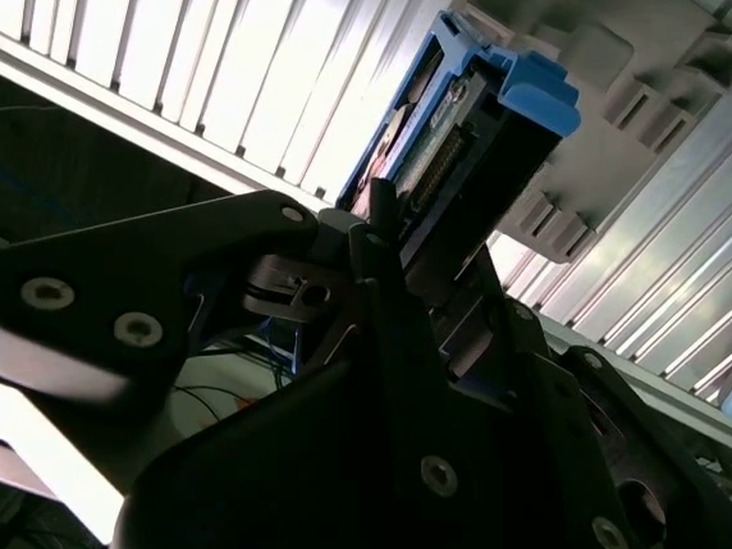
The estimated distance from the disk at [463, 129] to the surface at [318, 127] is 33.0 cm.
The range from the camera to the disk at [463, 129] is 12.6 cm.
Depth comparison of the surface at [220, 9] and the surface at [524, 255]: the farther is the surface at [524, 255].
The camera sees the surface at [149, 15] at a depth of 40.9 cm.
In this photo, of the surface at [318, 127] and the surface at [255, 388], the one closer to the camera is the surface at [318, 127].
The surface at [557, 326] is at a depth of 50.2 cm.
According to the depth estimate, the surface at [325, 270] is 11.3 cm from the camera.
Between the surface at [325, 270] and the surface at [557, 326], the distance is 44.1 cm.
